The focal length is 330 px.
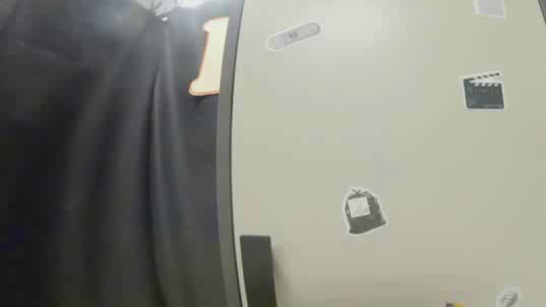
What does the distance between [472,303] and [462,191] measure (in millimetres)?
132

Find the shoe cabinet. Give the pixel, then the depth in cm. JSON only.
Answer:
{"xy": [399, 138], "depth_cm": 29.0}

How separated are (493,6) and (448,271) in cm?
33.1

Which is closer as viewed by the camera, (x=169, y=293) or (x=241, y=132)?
(x=241, y=132)

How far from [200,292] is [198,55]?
0.86 metres

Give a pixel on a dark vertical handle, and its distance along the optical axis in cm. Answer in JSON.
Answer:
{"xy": [257, 270], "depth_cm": 30.3}

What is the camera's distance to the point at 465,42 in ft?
0.92

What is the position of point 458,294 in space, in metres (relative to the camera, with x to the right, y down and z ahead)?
(0.171, 0.156, 0.256)

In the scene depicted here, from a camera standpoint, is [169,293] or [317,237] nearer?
[317,237]

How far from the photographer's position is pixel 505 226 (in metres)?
0.25

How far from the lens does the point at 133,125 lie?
100.5cm

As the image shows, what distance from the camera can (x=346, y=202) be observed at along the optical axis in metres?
0.30

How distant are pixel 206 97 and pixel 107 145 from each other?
347mm

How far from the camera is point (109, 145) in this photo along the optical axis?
90.9 cm

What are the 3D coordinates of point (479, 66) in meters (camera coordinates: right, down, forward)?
(0.195, -0.105, 0.272)

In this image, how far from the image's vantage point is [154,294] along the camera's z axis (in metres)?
0.98

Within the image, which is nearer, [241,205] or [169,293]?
[241,205]

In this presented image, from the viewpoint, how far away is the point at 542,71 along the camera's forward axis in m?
0.25

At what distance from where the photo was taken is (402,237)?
0.918 ft
